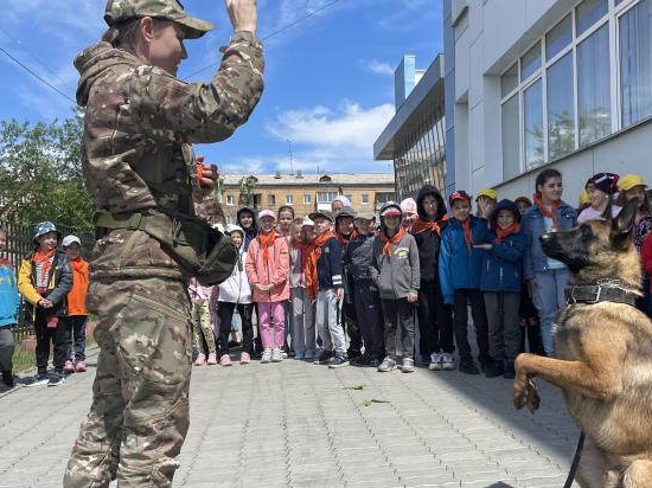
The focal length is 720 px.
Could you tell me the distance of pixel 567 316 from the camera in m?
3.49

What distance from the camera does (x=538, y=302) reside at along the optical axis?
8.26m

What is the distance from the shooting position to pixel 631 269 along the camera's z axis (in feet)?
11.5

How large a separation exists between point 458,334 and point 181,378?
6687 mm

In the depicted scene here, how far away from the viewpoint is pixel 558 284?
8.16m

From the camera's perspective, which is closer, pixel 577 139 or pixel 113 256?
pixel 113 256

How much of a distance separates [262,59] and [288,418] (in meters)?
4.64

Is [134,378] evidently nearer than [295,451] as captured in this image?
Yes

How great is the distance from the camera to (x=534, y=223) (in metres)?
8.39

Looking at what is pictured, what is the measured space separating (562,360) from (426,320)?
6.21 metres

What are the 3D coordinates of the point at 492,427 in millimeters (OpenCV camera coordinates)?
(1376, 1513, 5857)

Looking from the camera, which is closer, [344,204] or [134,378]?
[134,378]

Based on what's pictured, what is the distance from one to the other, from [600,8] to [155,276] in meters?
11.0

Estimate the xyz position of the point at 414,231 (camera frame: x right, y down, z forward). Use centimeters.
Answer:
(121, -17, 983)

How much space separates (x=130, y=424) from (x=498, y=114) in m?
15.3

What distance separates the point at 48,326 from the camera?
9.56 m

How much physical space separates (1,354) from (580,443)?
7623mm

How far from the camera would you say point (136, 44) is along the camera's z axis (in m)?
3.00

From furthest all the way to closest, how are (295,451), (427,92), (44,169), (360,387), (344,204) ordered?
1. (44,169)
2. (427,92)
3. (344,204)
4. (360,387)
5. (295,451)

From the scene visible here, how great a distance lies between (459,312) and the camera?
8974 millimetres

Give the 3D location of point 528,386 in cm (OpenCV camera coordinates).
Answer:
(98, 69, 342)

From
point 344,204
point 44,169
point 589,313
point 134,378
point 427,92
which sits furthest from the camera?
point 44,169

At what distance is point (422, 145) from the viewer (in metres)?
27.4
